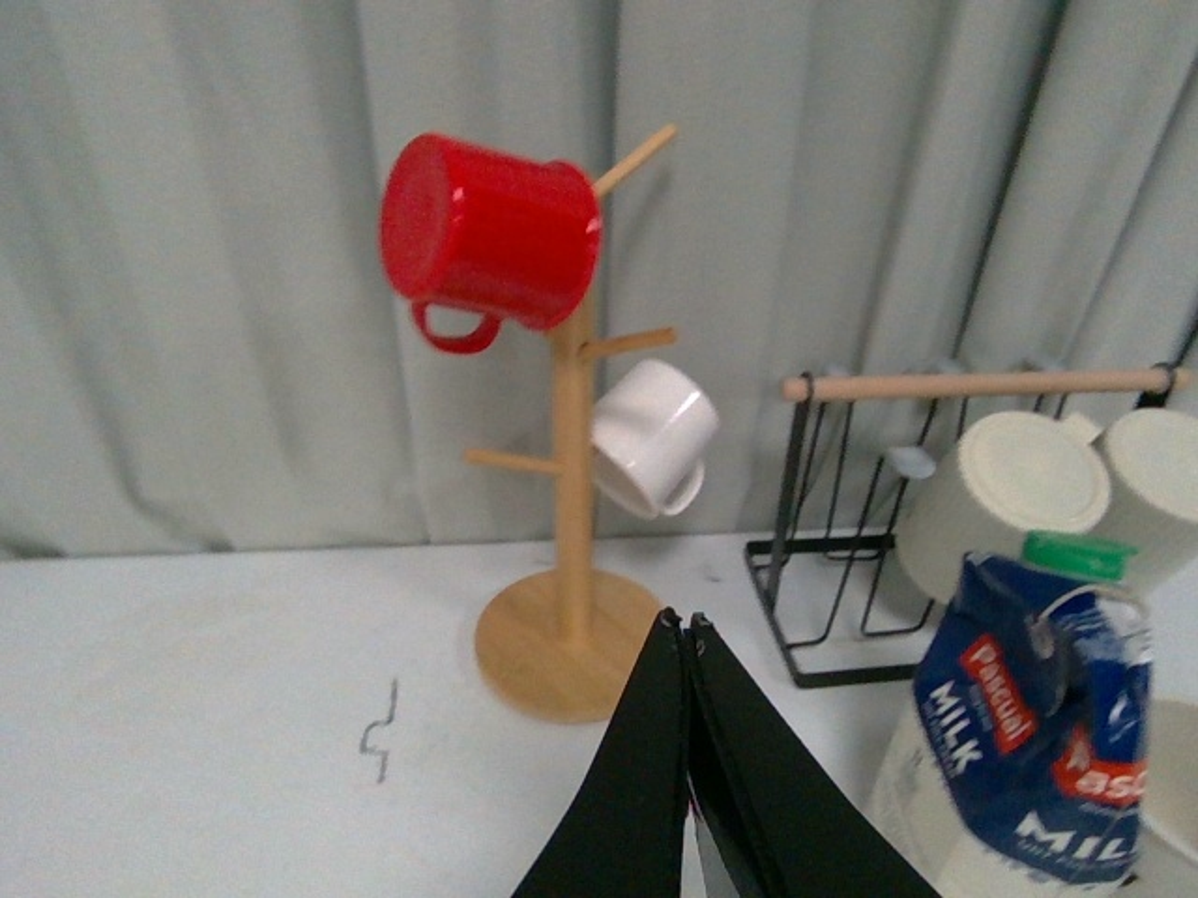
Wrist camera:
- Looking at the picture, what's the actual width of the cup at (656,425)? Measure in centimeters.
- roughly 8.4 cm
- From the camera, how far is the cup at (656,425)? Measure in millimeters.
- Around 413 mm.
